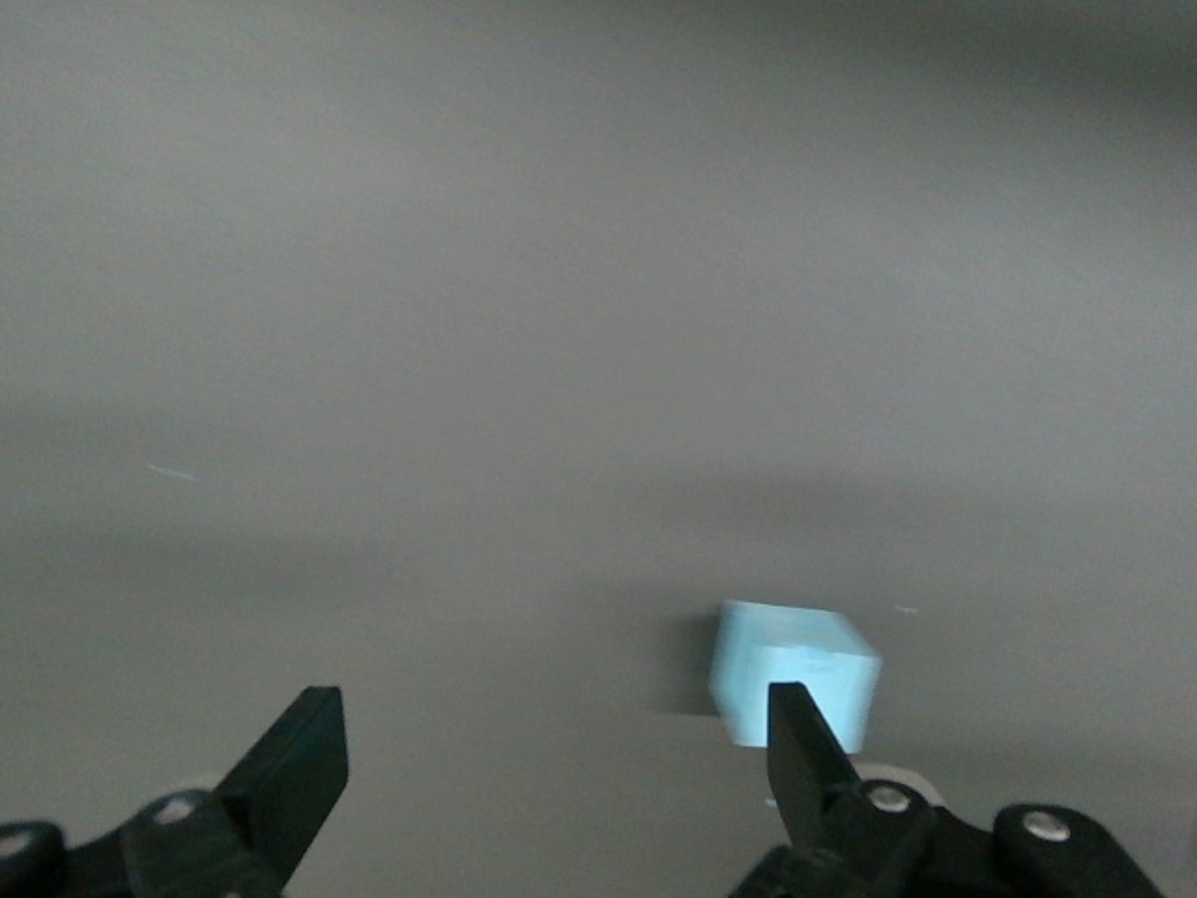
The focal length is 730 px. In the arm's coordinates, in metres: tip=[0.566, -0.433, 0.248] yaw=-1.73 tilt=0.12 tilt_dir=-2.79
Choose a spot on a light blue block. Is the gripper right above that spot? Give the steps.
Light blue block: pixel (771, 644)
Where the gripper would land: (558, 482)
Offset right in the image: about 0.115 m
Offset up in the image: about -0.089 m
Image right, in the arm's axes = (cos(yaw), sin(yaw)) = (cos(-1.73), sin(-1.73)) = (-0.159, -0.987)
Image up, in the arm's axes = (-sin(yaw), cos(yaw)) = (0.987, -0.159)
Move = offset right * image right + offset up * image up = 0.115 * (-0.159, -0.987) + (-0.089) * (0.987, -0.159) = (-0.106, -0.099) m
Goal = tip + move = (0.566, -0.433) + (-0.106, -0.099) = (0.460, -0.532) m
Length of the move = sqrt((-0.106)^2 + (-0.099)^2) = 0.145 m
Lined up (within 0.02 m)? 0.145 >= 0.02, so no
